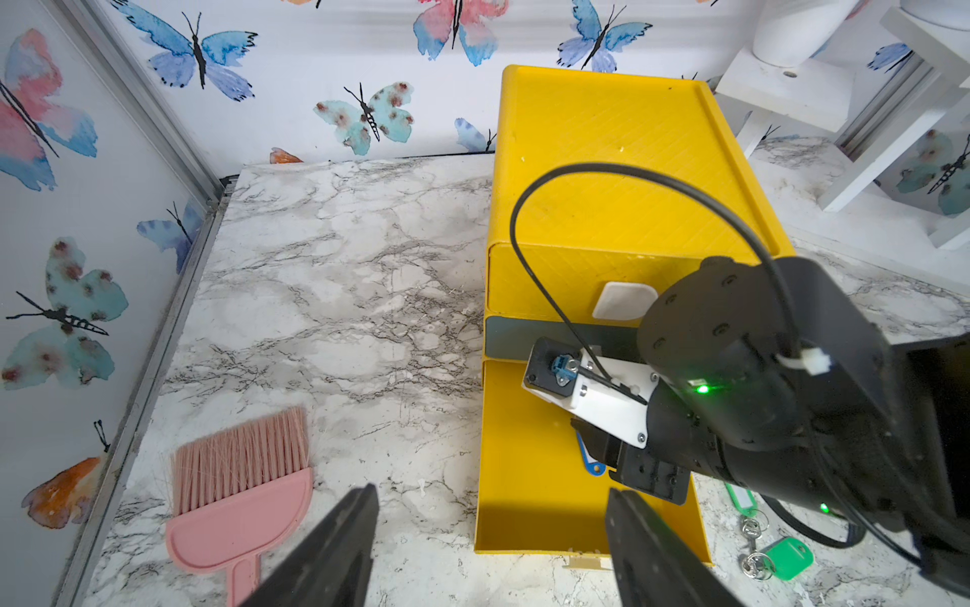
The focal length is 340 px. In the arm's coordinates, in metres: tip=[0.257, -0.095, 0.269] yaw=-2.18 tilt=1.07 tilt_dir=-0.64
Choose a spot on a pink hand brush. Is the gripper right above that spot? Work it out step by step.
Pink hand brush: pixel (241, 500)
Going straight down, the gripper lands at: (476, 539)
Gap right in the image ~ -0.217 m
Gap up in the image ~ 0.030 m
Image right, in the arm's axes = (cos(yaw), sin(yaw)) = (cos(-2.18), sin(-2.18)) = (-0.572, -0.820)
Image up, in the arm's axes = (-sin(yaw), cos(yaw)) = (0.820, -0.572)
Move = gap right * image right + gap up * image up = -0.217 * (-0.572, -0.820) + 0.030 * (0.820, -0.572) = (0.149, 0.161) m
Target = tip + move = (0.257, -0.095) + (0.149, 0.161) = (0.406, 0.066) m
Distance to move = sqrt(0.149**2 + 0.161**2) = 0.219 m
Lined up (within 0.02 m)? 0.219 >= 0.02, so no
